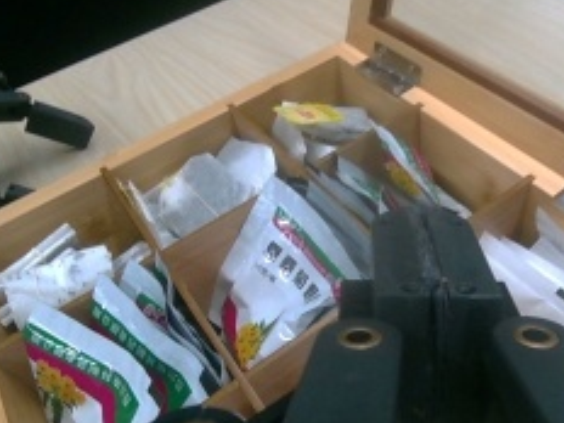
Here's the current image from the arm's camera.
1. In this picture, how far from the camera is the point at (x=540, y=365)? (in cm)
6.2
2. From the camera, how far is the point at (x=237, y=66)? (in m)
0.450
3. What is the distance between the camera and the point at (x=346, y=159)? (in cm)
24.6
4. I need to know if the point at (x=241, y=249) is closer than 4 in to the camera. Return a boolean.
False
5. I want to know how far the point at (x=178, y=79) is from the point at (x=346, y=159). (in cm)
25.3
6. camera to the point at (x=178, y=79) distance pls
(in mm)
456
